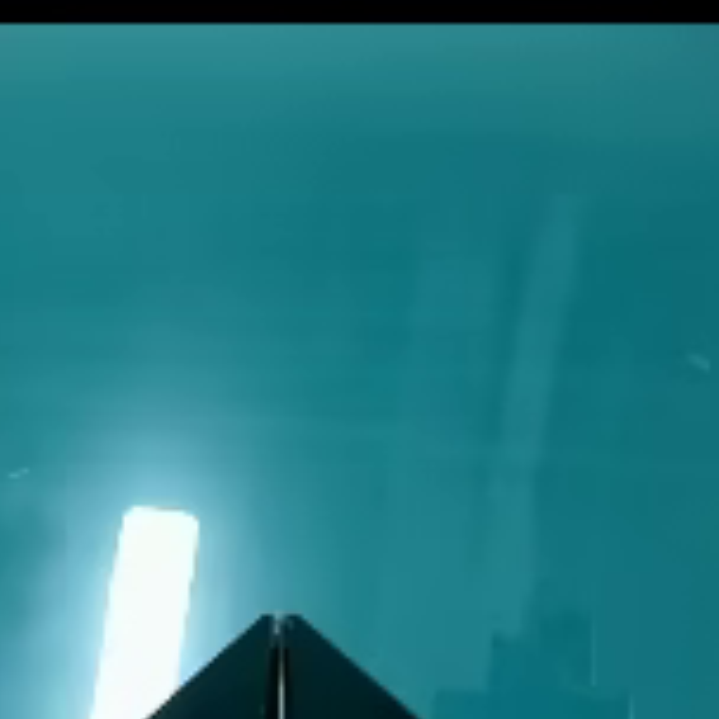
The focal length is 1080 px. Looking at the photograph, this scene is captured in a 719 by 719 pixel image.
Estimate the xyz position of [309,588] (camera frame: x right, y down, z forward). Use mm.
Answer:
(-19, 89, 417)

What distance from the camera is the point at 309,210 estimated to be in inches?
17.69

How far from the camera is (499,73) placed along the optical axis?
1.560ft

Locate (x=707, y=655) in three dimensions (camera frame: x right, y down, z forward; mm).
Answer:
(127, 109, 408)

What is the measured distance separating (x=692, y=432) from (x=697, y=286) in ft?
0.186

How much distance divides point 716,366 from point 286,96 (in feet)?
0.677

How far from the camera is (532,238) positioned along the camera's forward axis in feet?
1.463

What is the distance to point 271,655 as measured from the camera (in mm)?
146

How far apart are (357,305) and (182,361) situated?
0.074 metres

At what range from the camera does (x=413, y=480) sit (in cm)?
42.5

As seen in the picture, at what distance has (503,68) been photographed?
1.559 feet

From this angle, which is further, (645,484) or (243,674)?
(645,484)

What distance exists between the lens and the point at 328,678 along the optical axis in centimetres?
13.7

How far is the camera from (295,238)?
1.479ft

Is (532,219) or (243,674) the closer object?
(243,674)

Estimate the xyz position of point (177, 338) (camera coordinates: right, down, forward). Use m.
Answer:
(-0.074, -0.009, 0.440)

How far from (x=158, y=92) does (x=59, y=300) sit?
0.350 ft

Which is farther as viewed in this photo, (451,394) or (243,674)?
(451,394)

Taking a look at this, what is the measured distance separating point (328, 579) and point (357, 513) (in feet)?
0.092

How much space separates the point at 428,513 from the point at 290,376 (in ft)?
0.250

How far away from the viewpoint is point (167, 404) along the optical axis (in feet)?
1.442
